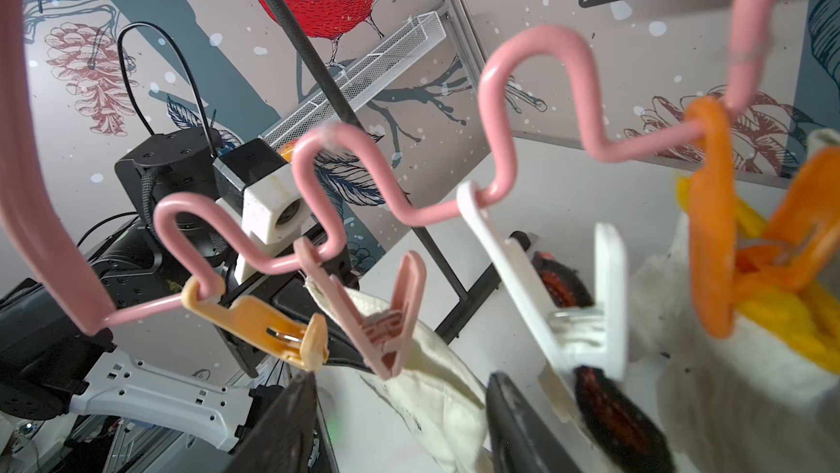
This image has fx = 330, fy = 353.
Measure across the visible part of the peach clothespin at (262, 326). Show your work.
True size ≈ 8.0 cm
Edge pixels: (182, 302), (327, 346)
Size in the image = √((327 − 182)² + (346 − 302)²) = 152 px
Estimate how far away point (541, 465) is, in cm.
6.4
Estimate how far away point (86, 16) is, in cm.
52.6
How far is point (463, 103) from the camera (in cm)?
87.5
